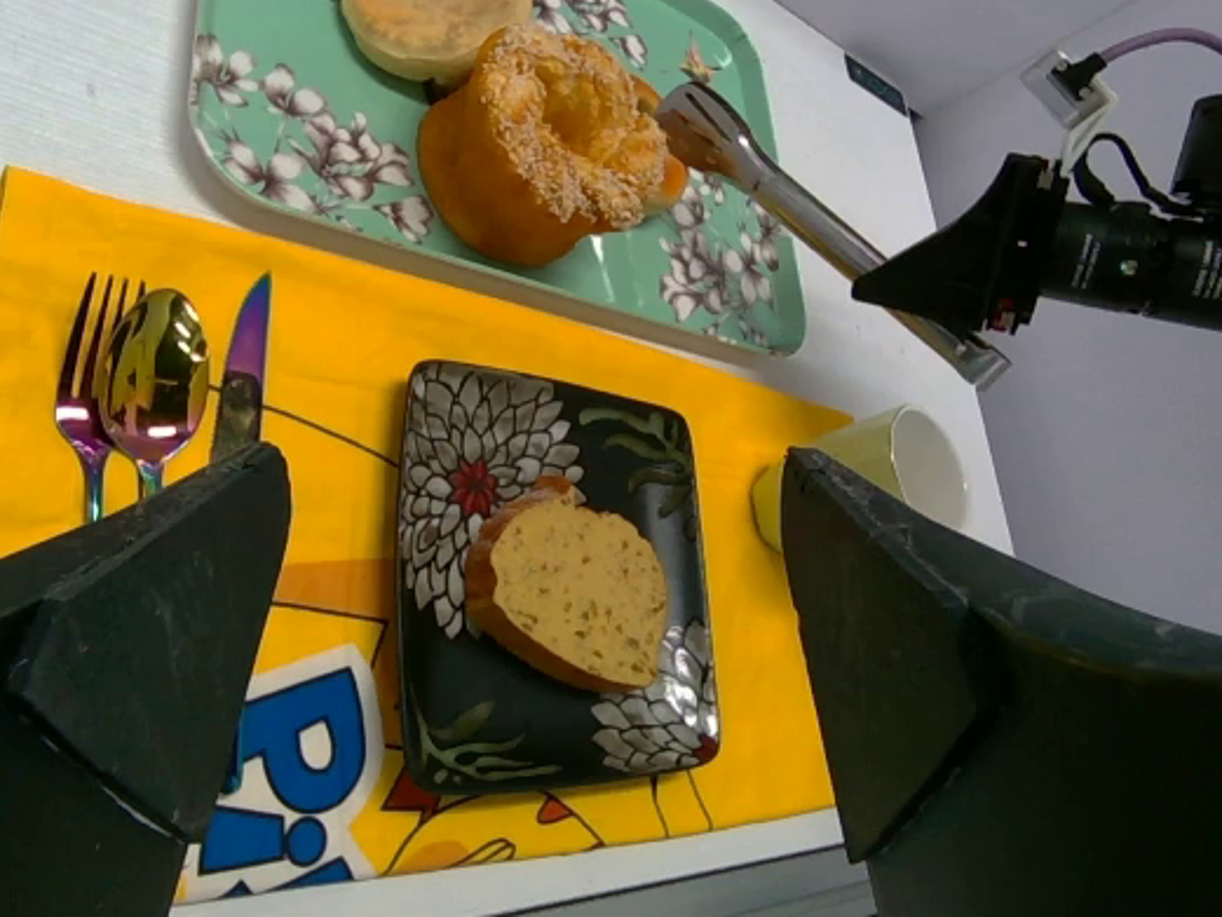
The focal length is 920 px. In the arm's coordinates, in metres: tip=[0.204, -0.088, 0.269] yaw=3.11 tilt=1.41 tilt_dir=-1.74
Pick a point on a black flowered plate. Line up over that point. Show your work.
Black flowered plate: at (491, 723)
Spot straight below the gripper: (76, 659)
Error right in the picture ≈ 0.173 m
Error up in the picture ≈ -0.010 m
Picture right, in the arm's axes = (cos(yaw), sin(yaw)) = (cos(3.11), sin(3.11)) = (-1.000, 0.032)
Picture up, in the arm's axes = (-sin(yaw), cos(yaw)) = (-0.032, -1.000)
Move = error right * picture right + error up * picture up = 0.173 * (-1.000, 0.032) + (-0.010) * (-0.032, -1.000) = (-0.173, 0.016) m
Goal = tip + move = (0.204, -0.088) + (-0.173, 0.016) = (0.031, -0.072) m
Distance to move = sqrt((-0.173)^2 + 0.016^2) = 0.174 m
Lined up to begin with (within 0.02 m)? 0.174 >= 0.02, so no
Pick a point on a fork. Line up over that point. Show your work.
Fork: at (78, 423)
Spot straight below the gripper: (76, 659)
Error right in the picture ≈ -0.021 m
Error up in the picture ≈ 0.083 m
Picture right, in the arm's axes = (cos(yaw), sin(yaw)) = (cos(3.11), sin(3.11)) = (-1.000, 0.032)
Picture up, in the arm's axes = (-sin(yaw), cos(yaw)) = (-0.032, -1.000)
Move = error right * picture right + error up * picture up = -0.021 * (-1.000, 0.032) + 0.083 * (-0.032, -1.000) = (0.018, -0.084) m
Goal = tip + move = (0.204, -0.088) + (0.018, -0.084) = (0.222, -0.172) m
Distance to move = sqrt(0.018^2 + (-0.084)^2) = 0.086 m
Lined up to begin with (within 0.02 m)? 0.086 >= 0.02, so no
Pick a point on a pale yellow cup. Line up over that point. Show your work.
Pale yellow cup: at (897, 449)
Spot straight below the gripper: (76, 659)
Error right in the picture ≈ 0.386 m
Error up in the picture ≈ 0.148 m
Picture right, in the arm's axes = (cos(yaw), sin(yaw)) = (cos(3.11), sin(3.11)) = (-1.000, 0.032)
Picture up, in the arm's axes = (-sin(yaw), cos(yaw)) = (-0.032, -1.000)
Move = error right * picture right + error up * picture up = 0.386 * (-1.000, 0.032) + 0.148 * (-0.032, -1.000) = (-0.391, -0.136) m
Goal = tip + move = (0.204, -0.088) + (-0.391, -0.136) = (-0.187, -0.224) m
Distance to move = sqrt((-0.391)^2 + (-0.136)^2) = 0.414 m
Lined up to begin with (within 0.02 m)? 0.414 >= 0.02, so no
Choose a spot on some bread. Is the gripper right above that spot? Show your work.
Bread: at (564, 575)
Spot straight below the gripper: (76, 659)
Error right in the picture ≈ 0.197 m
Error up in the picture ≈ 0.057 m
Picture right, in the arm's axes = (cos(yaw), sin(yaw)) = (cos(3.11), sin(3.11)) = (-1.000, 0.032)
Picture up, in the arm's axes = (-sin(yaw), cos(yaw)) = (-0.032, -1.000)
Move = error right * picture right + error up * picture up = 0.197 * (-1.000, 0.032) + 0.057 * (-0.032, -1.000) = (-0.199, -0.051) m
Goal = tip + move = (0.204, -0.088) + (-0.199, -0.051) = (0.005, -0.139) m
Distance to move = sqrt((-0.199)^2 + (-0.051)^2) = 0.205 m
Lined up (within 0.02 m)? 0.205 >= 0.02, so no
